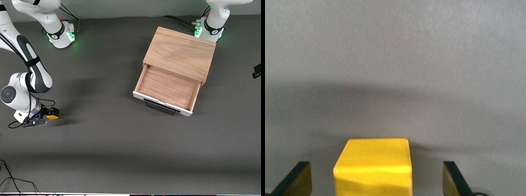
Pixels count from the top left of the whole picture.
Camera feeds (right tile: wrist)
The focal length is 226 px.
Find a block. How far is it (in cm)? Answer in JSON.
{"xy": [373, 182], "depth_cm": 13.0}
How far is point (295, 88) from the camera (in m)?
0.18
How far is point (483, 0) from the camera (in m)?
0.17
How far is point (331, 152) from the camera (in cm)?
18.8
